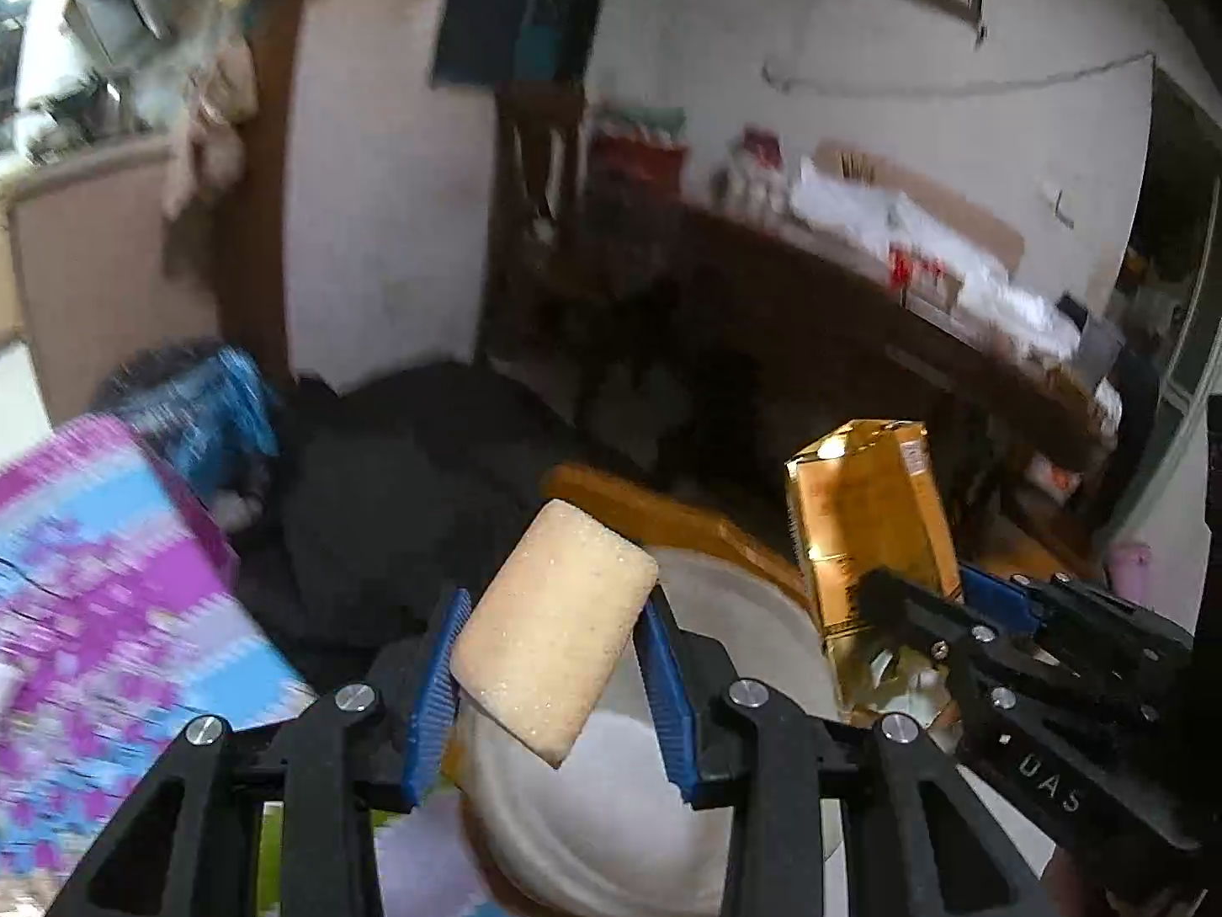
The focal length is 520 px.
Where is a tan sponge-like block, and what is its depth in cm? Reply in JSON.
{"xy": [554, 643], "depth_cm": 9.4}
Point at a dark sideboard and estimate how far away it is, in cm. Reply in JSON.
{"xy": [844, 323], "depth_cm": 53.5}
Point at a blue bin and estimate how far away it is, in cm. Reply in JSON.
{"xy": [213, 416], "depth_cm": 76.8}
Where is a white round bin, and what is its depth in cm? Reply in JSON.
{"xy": [625, 837], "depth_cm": 34.4}
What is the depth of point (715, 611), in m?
0.379
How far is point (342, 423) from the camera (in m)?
1.031
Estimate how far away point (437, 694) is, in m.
0.084
